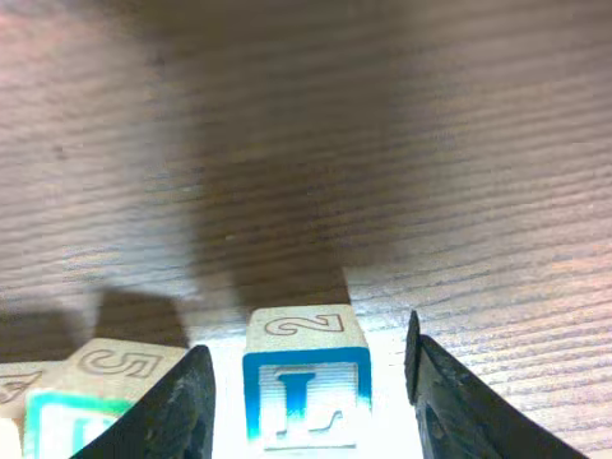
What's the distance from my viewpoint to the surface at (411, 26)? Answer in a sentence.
The camera is separated from the surface at (411, 26) by 4.5 in.
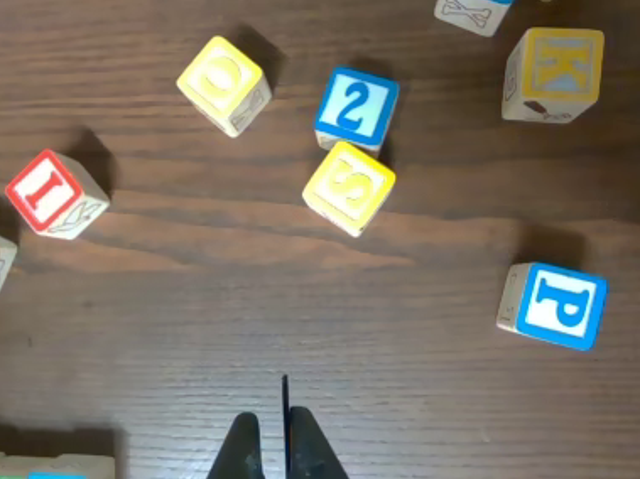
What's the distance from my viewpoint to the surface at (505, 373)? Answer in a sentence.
The camera is separated from the surface at (505, 373) by 10.1 in.
